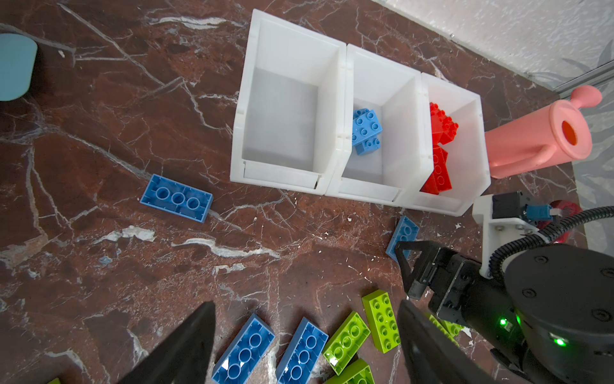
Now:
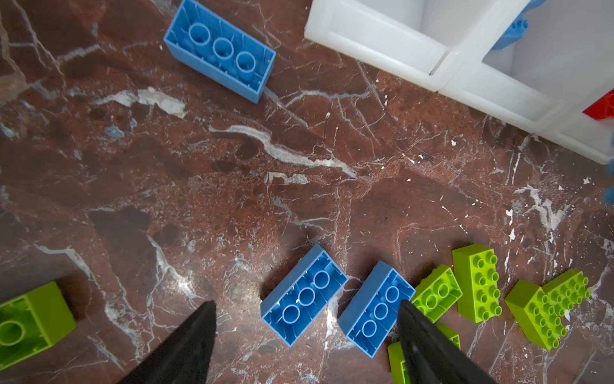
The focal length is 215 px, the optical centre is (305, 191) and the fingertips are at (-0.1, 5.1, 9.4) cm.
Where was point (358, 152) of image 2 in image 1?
[279, 240]
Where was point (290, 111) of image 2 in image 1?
[228, 222]
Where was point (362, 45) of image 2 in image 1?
[266, 181]
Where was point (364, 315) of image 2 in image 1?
[290, 362]
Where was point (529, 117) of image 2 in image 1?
[388, 200]
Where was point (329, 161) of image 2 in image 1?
[258, 250]
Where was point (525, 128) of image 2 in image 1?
[391, 205]
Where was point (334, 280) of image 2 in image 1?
[265, 339]
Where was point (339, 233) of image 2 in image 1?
[271, 301]
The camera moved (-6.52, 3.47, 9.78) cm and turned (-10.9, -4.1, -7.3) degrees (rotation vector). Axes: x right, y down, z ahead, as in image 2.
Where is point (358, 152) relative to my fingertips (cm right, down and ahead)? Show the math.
Same point in image 1: (279, 240)
Lens distortion: small
With the camera's turn undone = (279, 240) rotated by (10.9, 4.1, 7.3) degrees = (292, 196)
Shift in x = 292 - 358 = -66 px
Pixels from centre = 292 - 305 = -13 px
Depth = (focal length * move right - pixels from centre * move ahead) / shift = (215 * (-6.52) - (-13) * 9.78) / (-66) = (-1401.8 - (-127.14)) / (-66) = -1274.66 / (-66) = 19.3 cm
Right of the camera ≈ 4.7 cm
Down from the camera ≈ -3.2 cm
From the fingertips = (right, down, depth) - fingertips = (4.7, -3.2, 19.3) - (-0.1, 5.1, 9.4) = (4.8, -8.3, 9.9) cm
Would the fingertips close on that exact spot? no
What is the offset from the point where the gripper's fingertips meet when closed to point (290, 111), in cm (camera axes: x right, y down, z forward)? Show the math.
Same point in image 1: (228, 222)
Lens distortion: small, but non-square pixels can throw off triangulation
Depth ≈ 17.9 cm
Right of the camera ≈ -1.3 cm
Down from the camera ≈ -6.2 cm
From the fingertips = (right, down, depth) - fingertips = (-1.3, -6.2, 17.9) - (-0.1, 5.1, 9.4) = (-1.2, -11.3, 8.5) cm
Would the fingertips close on that exact spot? no
